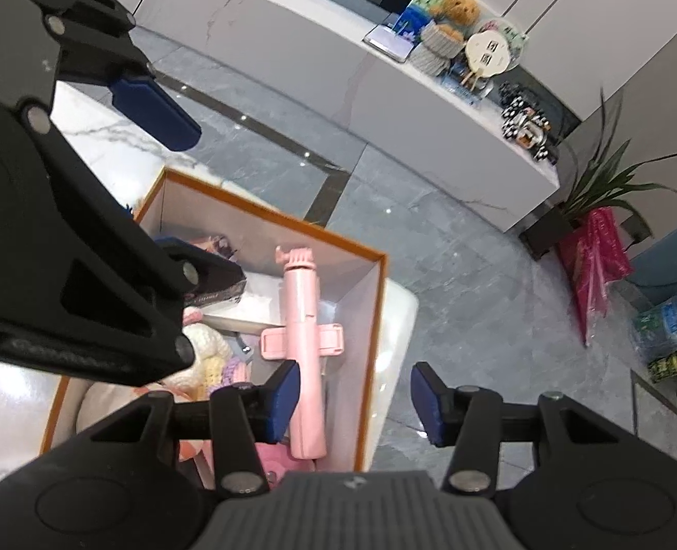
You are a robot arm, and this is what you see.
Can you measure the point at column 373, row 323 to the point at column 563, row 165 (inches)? Around 54.2 inches, point to point.
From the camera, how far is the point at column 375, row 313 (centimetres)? Approximately 32.0 centimetres.
